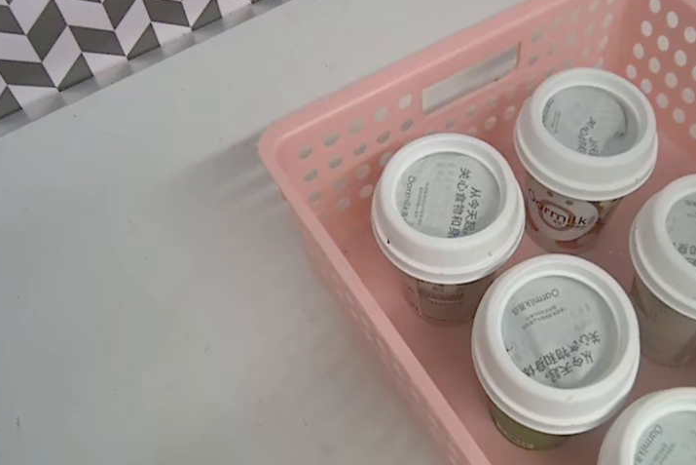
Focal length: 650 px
how far is the yogurt cup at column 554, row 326 from the camera along each axis (x right, y up, z backward)? give three numbers in centimetres. (5.4, -1.9, -28.2)
